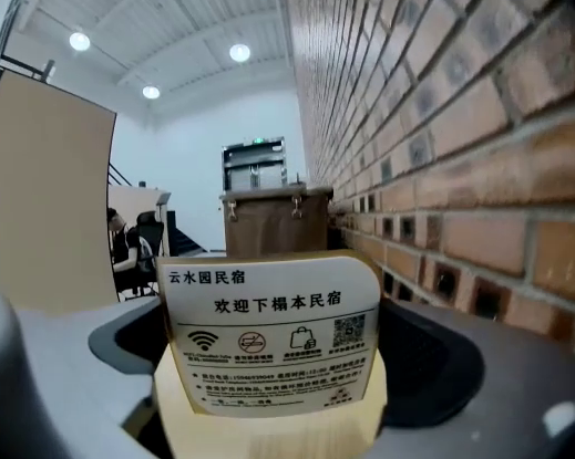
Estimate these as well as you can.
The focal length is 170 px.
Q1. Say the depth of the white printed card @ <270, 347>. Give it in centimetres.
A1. Its depth is about 8.1 cm.

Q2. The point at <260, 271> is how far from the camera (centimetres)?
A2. About 8.0 cm.

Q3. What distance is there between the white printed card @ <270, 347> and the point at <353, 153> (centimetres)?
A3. It comes to 58.3 cm.

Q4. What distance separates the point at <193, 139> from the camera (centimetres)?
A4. Its depth is about 428.7 cm.

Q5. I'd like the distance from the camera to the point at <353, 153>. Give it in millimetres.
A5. The point at <353, 153> sits about 511 mm away.

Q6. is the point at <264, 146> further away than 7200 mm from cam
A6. no

